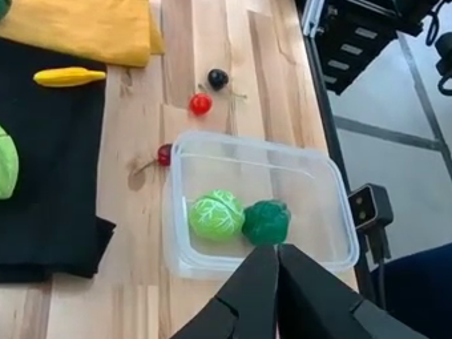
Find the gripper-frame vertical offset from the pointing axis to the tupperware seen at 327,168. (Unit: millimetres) down: 70
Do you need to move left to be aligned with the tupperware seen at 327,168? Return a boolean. False
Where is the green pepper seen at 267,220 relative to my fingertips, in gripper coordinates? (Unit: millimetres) right: 12 / down: 110 / forward: 278
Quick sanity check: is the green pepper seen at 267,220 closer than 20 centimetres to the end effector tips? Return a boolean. False
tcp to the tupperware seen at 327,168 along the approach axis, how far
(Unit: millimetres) 317
